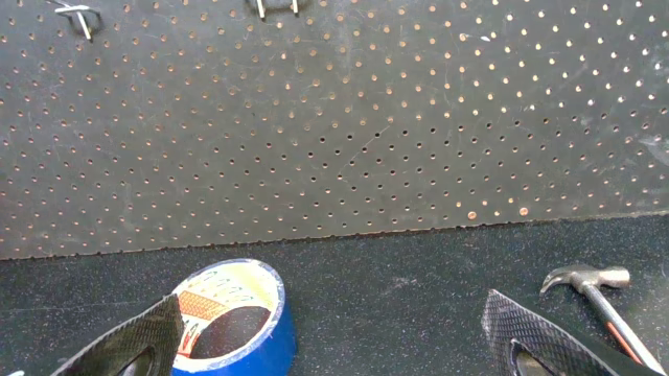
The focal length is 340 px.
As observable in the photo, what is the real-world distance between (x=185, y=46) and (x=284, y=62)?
0.287 feet

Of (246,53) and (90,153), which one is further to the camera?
(90,153)

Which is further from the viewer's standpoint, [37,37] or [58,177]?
[58,177]

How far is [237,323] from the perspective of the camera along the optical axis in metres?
0.28

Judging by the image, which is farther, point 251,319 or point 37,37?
point 37,37

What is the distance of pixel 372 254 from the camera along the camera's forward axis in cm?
33.1

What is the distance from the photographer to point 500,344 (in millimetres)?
90

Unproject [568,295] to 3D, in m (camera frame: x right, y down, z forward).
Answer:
(0.185, 0.082, 0.267)

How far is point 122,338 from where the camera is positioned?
7.1 centimetres

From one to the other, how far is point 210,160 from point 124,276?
0.15 meters

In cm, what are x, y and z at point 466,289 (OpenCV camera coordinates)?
(11.1, 8.1, 28.2)

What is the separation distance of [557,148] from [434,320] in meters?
0.20

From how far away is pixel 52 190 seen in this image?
13.85 inches

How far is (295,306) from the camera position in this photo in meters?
0.29

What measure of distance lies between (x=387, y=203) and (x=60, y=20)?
0.33 meters

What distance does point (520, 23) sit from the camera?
278 mm

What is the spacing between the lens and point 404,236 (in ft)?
1.14

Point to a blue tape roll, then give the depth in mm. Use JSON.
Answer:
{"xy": [231, 312], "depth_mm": 285}

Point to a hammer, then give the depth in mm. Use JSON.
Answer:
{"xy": [591, 287], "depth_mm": 254}
